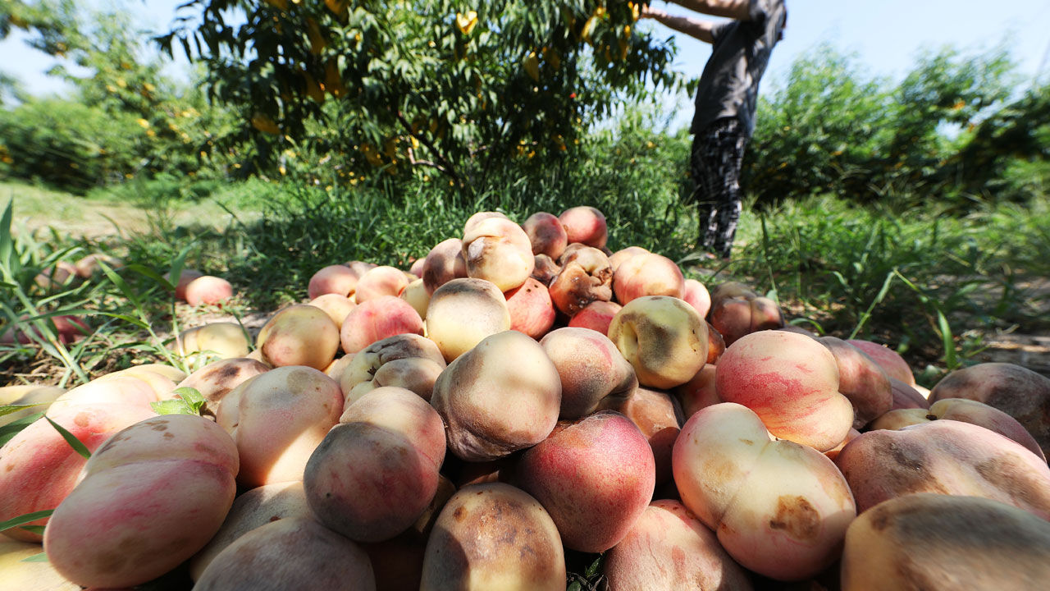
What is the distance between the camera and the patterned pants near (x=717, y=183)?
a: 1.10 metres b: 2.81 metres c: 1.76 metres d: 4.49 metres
b
